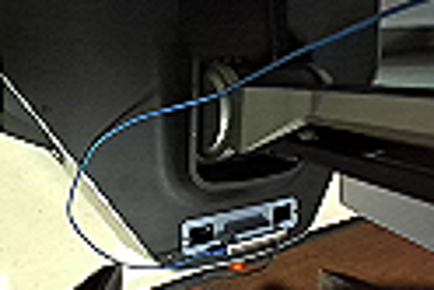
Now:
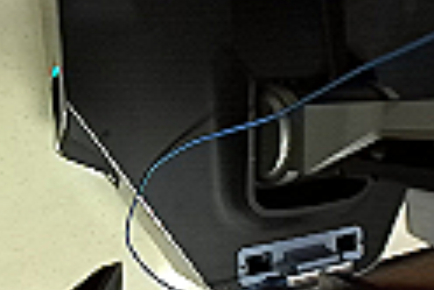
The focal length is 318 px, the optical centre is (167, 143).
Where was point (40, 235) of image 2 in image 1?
out of view
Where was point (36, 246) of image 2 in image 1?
out of view
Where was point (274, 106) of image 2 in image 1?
[217, 84]
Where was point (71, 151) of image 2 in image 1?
[10, 127]
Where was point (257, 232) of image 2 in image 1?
[199, 205]
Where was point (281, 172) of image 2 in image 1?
[222, 148]
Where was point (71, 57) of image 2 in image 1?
[5, 27]
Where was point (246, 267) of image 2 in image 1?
[190, 238]
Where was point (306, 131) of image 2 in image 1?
[242, 108]
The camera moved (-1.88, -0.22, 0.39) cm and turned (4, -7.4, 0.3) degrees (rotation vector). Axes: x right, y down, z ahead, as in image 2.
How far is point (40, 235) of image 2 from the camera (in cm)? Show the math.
In image 1: out of view, so can't triangulate
Estimated depth ≈ 69.6 cm
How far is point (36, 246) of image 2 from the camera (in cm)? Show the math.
In image 1: out of view, so can't triangulate
Estimated depth ≈ 69.8 cm
